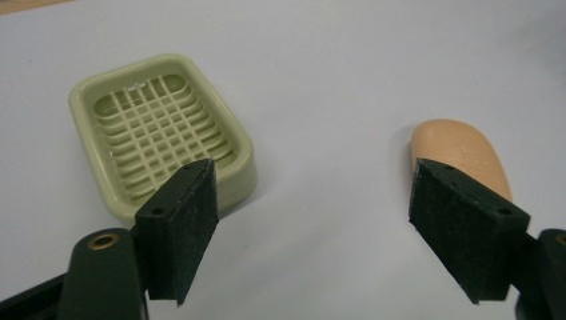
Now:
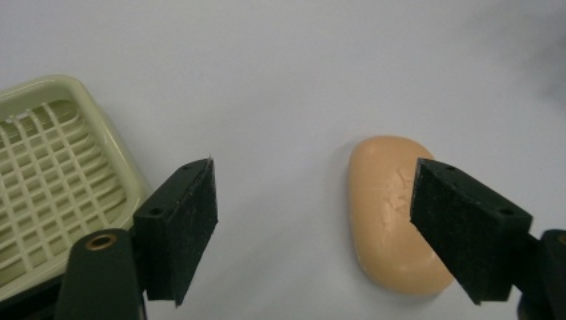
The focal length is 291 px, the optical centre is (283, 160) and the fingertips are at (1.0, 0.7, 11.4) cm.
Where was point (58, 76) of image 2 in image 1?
[174, 54]
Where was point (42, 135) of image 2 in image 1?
[158, 100]
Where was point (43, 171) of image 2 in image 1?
[162, 127]
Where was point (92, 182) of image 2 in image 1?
[202, 137]
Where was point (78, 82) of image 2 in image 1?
[189, 59]
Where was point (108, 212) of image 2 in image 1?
[217, 161]
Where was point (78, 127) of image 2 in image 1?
[186, 96]
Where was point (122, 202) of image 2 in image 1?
[228, 154]
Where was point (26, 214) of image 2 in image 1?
[153, 157]
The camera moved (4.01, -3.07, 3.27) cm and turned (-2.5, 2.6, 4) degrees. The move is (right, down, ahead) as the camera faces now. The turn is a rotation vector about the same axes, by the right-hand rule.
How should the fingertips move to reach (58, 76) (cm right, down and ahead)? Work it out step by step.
In image 1: (174, 54)
Lens distortion: small
Corrected for the turn = (174, 54) rotated by (2.5, -2.6, -4) degrees = (149, 46)
Shift in x = 149 - 58 = 91 px
Pixels from centre = 149 - 283 = -134 px
Depth = (focal length * move right - pixels from centre * move ahead) / shift = (291 * 4.01 - (-134) * 3.27) / 91 = (1166.91 - (-438.18)) / 91 = 1605.09 / 91 = 17.6 cm
Right of the camera ~ -13.8 cm
Down from the camera ~ -5.2 cm
From the fingertips = (right, down, depth) - fingertips = (-13.8, -5.2, 17.6) - (1.0, 0.7, 11.4) = (-14.8, -5.9, 6.2) cm
Between the fingers? no
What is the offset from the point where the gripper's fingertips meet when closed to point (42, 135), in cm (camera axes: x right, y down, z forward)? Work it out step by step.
In image 1: (158, 100)
Lens distortion: small
Corrected for the turn = (158, 100) rotated by (2.5, -2.6, -4) degrees = (136, 95)
Shift in x = 136 - 42 = 94 px
Pixels from centre = 136 - 283 = -147 px
Depth = (focal length * move right - pixels from centre * move ahead) / shift = (291 * 4.01 - (-147) * 3.27) / 94 = (1166.91 - (-480.69)) / 94 = 1647.6 / 94 = 17.5 cm
Right of the camera ~ -14.7 cm
Down from the camera ~ -1.5 cm
From the fingertips = (right, down, depth) - fingertips = (-14.7, -1.5, 17.5) - (1.0, 0.7, 11.4) = (-15.7, -2.2, 6.1) cm
Between the fingers? no
